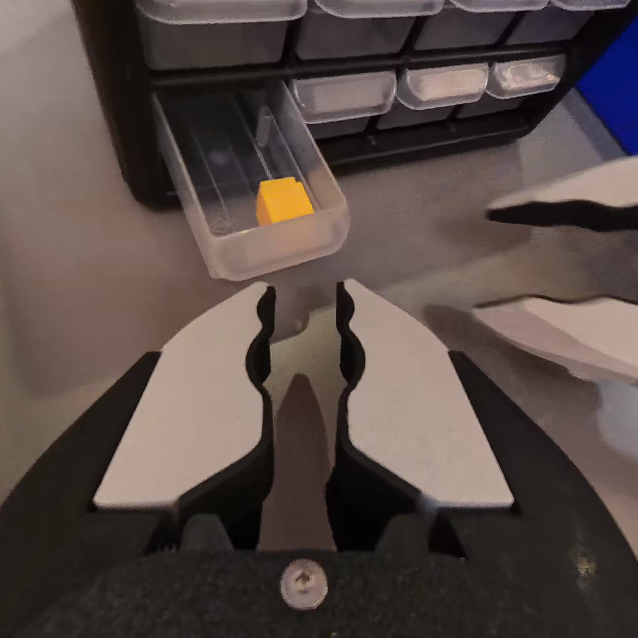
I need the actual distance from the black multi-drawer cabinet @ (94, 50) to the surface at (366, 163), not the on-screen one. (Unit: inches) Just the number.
5.8

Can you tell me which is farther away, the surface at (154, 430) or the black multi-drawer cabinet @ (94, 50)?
black multi-drawer cabinet @ (94, 50)

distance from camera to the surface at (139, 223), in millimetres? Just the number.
189

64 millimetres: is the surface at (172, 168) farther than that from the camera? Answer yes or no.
Yes

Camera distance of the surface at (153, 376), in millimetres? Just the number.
86

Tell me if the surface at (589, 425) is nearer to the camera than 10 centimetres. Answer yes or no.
No

